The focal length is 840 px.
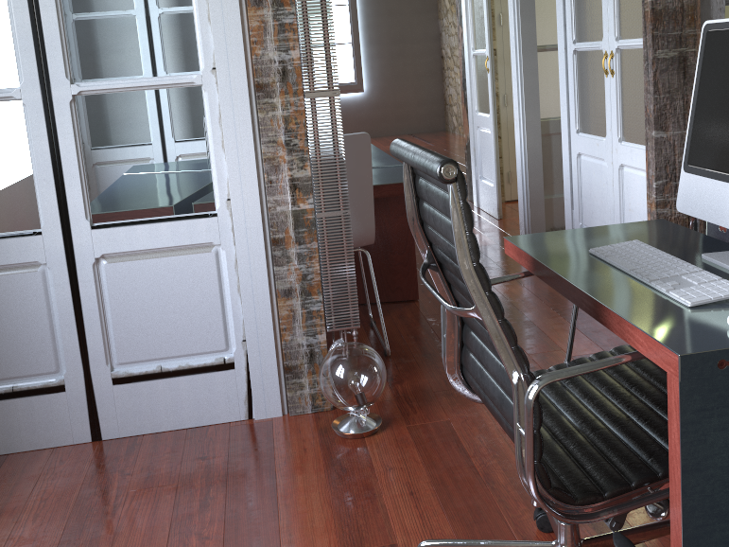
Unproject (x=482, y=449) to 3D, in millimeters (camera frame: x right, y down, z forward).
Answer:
(360, 530, 2588)

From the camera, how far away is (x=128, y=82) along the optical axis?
2.64m

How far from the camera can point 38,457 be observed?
282cm

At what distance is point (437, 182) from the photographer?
1520 millimetres

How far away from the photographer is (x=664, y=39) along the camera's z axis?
8.90ft

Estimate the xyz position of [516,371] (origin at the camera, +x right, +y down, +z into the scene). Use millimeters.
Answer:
(257, 164, 1422)

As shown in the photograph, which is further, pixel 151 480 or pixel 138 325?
pixel 138 325

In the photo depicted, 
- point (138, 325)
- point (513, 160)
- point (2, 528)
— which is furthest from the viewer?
point (513, 160)

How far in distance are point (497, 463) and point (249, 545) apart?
2.46 feet

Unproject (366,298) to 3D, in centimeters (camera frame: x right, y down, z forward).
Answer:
(1, 11, 385)

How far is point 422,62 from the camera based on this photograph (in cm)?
1228

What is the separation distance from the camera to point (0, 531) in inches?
94.5

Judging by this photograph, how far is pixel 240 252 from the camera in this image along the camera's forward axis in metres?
2.80

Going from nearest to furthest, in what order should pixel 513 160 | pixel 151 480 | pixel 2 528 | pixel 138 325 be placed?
pixel 2 528 → pixel 151 480 → pixel 138 325 → pixel 513 160

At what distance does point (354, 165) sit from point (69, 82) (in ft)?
3.43

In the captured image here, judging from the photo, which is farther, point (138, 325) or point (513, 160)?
point (513, 160)

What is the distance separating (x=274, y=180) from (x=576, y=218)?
7.01 ft

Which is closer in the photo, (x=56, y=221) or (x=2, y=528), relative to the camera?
(x=2, y=528)

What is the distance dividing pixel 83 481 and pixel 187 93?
1.23 m

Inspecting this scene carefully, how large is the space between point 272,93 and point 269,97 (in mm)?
20

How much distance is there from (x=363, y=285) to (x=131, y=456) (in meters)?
1.39

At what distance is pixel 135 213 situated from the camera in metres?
2.75

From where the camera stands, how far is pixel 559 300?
394 cm
